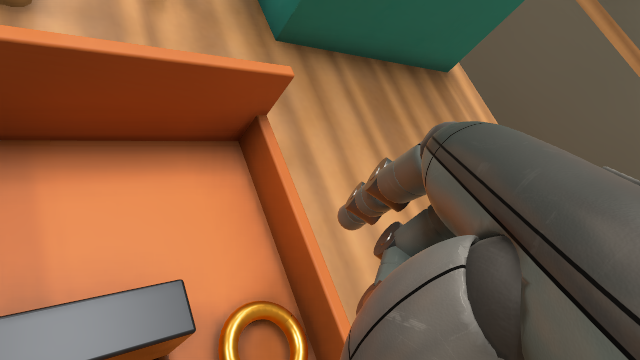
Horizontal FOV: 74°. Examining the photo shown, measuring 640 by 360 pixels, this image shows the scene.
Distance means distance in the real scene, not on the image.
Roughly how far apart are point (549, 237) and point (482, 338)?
22mm

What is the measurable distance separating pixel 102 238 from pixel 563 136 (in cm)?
129.5

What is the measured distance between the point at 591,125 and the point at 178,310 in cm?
128.5

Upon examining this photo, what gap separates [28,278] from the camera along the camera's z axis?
0.22m

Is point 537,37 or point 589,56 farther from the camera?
point 537,37

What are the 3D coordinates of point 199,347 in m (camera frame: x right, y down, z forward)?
(-0.070, 0.097, 0.248)

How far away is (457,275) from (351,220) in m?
0.15

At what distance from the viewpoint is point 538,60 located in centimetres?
127.5

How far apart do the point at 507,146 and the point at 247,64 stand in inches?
8.20

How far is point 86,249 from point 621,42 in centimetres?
132.6

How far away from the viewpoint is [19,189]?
0.24m

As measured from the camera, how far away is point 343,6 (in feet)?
1.51

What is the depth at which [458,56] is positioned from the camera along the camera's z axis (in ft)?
2.12

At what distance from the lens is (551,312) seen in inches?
2.69

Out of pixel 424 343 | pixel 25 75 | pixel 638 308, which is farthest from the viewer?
pixel 25 75

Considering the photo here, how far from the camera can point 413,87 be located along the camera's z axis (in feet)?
1.93

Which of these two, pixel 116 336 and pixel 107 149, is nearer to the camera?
pixel 116 336

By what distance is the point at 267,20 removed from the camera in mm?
477

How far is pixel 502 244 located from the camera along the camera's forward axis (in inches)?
3.38

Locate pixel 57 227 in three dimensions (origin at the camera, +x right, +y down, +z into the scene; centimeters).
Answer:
(-14.8, 2.7, 24.1)

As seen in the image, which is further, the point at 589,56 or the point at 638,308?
the point at 589,56

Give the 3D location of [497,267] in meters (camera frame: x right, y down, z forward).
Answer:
(0.034, 0.017, 0.082)

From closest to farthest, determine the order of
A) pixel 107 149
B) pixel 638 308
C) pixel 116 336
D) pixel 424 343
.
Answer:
pixel 638 308 < pixel 424 343 < pixel 116 336 < pixel 107 149
